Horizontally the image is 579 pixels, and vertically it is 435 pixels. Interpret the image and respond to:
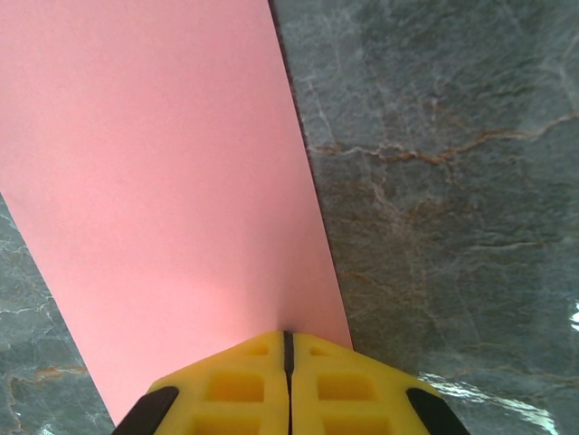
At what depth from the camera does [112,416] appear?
141mm

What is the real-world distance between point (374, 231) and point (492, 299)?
27 mm

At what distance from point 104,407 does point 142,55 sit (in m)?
0.14

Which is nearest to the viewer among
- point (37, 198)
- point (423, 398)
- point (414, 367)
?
point (423, 398)

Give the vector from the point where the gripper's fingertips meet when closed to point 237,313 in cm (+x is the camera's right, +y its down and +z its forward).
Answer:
(-1.5, -0.9, 0.1)

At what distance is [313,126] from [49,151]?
74mm

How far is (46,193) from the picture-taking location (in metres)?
0.10

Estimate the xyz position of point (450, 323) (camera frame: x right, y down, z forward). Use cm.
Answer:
(3.3, 2.3, 7.5)

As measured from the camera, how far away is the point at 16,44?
8.3cm

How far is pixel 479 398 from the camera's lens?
80mm

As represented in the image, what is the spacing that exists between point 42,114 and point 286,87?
2.64 inches

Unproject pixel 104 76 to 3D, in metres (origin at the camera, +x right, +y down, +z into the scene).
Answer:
(-0.042, -0.031, 0.079)

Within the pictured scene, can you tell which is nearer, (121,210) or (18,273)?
(121,210)

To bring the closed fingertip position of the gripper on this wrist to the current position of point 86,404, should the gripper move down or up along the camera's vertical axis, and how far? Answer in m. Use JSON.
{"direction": "down", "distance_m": 0.043}

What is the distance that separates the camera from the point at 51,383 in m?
0.15

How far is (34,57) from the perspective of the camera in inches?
3.27

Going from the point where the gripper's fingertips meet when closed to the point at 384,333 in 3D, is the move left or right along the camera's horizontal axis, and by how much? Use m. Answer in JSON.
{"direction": "right", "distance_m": 0.021}

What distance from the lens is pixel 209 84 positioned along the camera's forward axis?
0.07 m

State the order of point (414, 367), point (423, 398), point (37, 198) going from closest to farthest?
point (423, 398) < point (414, 367) < point (37, 198)

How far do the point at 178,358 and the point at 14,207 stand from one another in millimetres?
69

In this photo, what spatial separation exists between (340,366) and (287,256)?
2.6 centimetres

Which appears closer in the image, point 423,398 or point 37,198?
point 423,398

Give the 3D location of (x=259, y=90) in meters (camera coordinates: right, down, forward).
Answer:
(-0.007, -0.024, 0.068)

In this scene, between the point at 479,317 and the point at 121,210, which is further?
the point at 121,210

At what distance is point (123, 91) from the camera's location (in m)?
0.08

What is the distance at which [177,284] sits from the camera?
0.10m

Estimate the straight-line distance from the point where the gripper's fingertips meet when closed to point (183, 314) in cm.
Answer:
3.4
